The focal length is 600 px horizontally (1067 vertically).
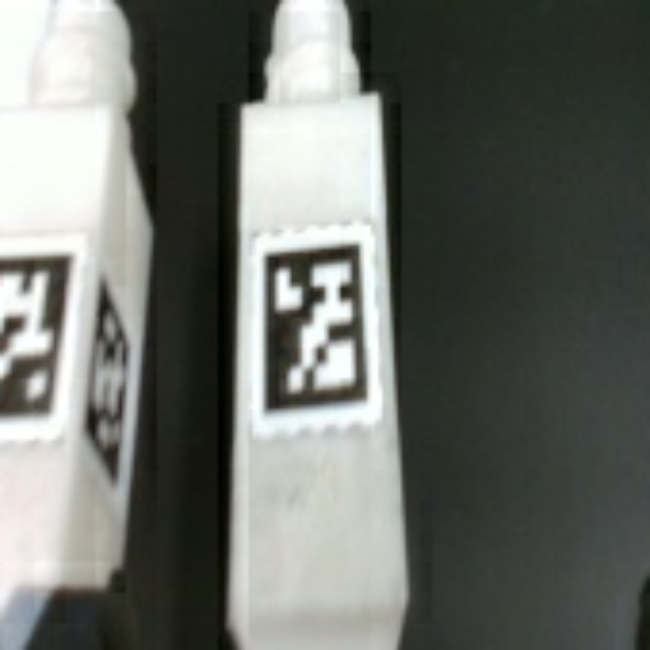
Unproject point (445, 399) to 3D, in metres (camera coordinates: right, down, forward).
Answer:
(0.030, 0.010, 0.147)

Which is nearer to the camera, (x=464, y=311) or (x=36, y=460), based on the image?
(x=36, y=460)

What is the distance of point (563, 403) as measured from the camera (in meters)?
0.147

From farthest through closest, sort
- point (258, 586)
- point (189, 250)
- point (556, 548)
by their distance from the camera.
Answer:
point (189, 250)
point (556, 548)
point (258, 586)

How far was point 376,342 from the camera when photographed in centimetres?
11.7

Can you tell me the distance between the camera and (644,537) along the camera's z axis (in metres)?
0.138

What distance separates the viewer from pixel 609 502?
5.52 inches

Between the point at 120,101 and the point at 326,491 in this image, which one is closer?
the point at 326,491

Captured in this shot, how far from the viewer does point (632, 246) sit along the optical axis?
15.8 cm

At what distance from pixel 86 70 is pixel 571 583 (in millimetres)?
131

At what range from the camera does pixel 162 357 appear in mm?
151

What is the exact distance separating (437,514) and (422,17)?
0.086m

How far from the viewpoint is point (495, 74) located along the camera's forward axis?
6.80 inches

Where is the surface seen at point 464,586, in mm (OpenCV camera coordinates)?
(31, 33, 136)

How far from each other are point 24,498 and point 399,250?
0.092 m

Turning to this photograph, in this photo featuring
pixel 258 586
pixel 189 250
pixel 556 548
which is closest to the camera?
pixel 258 586

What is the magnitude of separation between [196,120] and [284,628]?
94 millimetres

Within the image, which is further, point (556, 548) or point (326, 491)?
point (556, 548)

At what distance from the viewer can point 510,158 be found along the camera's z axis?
16.5cm

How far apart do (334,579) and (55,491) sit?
0.169 ft

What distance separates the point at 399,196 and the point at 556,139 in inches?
1.80

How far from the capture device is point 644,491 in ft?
0.462

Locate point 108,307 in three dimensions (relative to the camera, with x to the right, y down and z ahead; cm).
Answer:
(-4.6, -0.2, 13.1)
